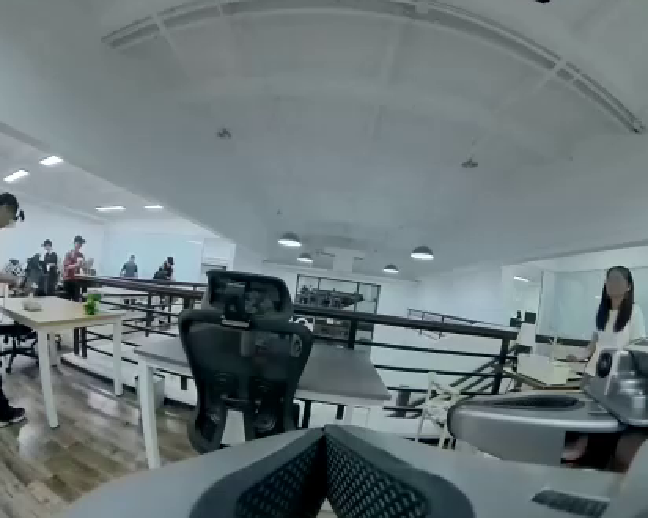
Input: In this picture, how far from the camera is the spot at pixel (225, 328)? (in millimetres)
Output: 773 mm.
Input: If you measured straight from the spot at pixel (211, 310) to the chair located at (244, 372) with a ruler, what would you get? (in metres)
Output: 0.269 m.
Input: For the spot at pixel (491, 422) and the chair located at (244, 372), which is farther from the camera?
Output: The chair located at (244, 372).
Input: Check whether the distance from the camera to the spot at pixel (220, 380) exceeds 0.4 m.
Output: Yes.
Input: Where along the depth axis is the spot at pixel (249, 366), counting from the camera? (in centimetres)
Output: 80.1 cm.
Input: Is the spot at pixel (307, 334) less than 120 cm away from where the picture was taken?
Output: Yes.
